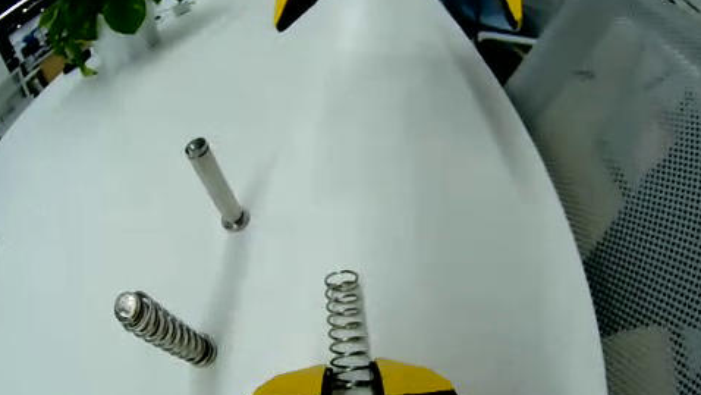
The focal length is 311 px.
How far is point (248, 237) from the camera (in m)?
0.17
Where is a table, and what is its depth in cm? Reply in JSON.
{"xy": [480, 200], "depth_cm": 17.1}
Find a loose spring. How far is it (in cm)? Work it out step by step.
Location: (345, 328)
Endpoints: (328, 330), (365, 329)
Size in pixels = √((365 - 328)² + (330 - 329)²) = 37 px
Real size ≈ 1.7 cm
Depth = focal length × real size / size in pixels = 311 × 1.7 / 37 = 14.3 cm
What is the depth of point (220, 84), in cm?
28.6
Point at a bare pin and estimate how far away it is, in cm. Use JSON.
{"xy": [215, 185], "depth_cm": 14.5}
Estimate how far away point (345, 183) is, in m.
0.19
